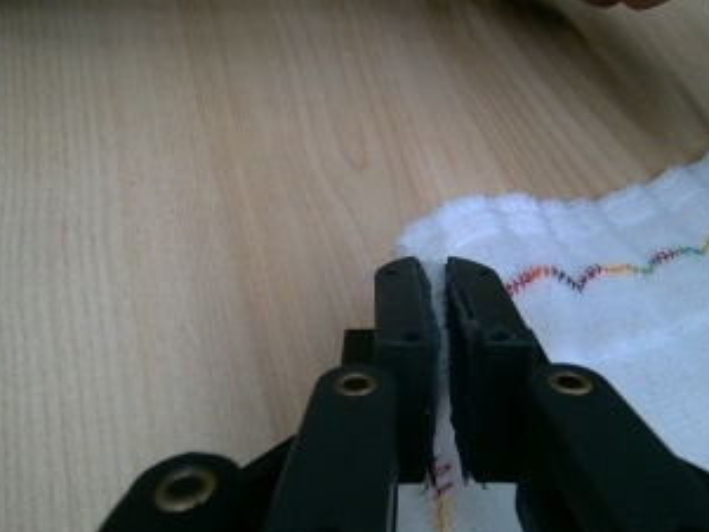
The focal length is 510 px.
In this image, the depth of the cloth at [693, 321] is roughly 15.3 centimetres.
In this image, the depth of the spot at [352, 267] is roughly 14.4 centimetres.
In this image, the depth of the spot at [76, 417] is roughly 11.5 centimetres.
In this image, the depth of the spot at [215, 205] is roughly 14.6 centimetres.
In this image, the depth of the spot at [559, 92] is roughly 19.8 centimetres.
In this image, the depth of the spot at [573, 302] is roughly 14.6 centimetres.
